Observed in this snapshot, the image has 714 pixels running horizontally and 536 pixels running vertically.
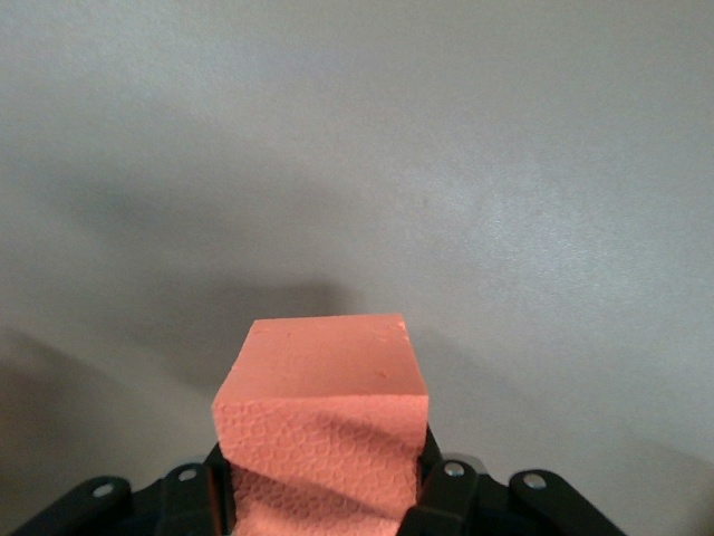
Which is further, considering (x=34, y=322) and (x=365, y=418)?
(x=34, y=322)

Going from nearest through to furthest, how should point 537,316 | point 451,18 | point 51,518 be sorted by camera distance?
point 51,518
point 451,18
point 537,316

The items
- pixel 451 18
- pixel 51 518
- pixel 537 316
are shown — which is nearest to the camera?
pixel 51 518

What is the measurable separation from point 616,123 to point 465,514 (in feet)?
0.671

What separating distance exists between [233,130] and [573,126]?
169mm

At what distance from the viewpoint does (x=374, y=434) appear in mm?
122

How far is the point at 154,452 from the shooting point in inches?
9.40

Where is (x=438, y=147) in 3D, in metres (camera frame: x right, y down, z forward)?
(0.040, -0.061, 0.215)

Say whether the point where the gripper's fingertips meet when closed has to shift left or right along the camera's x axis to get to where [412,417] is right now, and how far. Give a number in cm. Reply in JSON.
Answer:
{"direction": "right", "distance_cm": 2.6}

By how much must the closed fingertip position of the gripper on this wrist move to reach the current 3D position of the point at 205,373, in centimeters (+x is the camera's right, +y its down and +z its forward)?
(-7.2, -0.4, 6.8)

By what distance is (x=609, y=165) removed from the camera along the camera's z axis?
0.710ft

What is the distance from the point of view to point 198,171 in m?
0.217

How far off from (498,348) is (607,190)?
0.099 metres

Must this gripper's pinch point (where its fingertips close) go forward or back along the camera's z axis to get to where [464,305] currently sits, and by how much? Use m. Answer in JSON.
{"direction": "forward", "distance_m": 0.063}

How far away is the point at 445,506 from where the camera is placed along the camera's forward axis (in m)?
0.095

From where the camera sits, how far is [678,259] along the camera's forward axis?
0.223 metres

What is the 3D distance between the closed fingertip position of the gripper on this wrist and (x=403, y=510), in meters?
0.044

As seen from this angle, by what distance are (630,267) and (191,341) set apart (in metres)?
0.235

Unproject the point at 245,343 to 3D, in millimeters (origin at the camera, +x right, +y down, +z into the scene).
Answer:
(-41, 26, 154)

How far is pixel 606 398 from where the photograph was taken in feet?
0.768

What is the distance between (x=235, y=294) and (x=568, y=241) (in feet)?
0.573

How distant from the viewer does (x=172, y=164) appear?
21.6 centimetres

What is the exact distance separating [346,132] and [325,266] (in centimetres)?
6.8

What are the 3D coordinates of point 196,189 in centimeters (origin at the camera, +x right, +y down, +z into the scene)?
(-8.2, -4.1, 21.8)

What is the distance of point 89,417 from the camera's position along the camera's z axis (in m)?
0.236

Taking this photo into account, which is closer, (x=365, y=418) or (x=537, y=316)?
(x=365, y=418)

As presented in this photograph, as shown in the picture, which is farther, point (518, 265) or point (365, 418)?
point (518, 265)
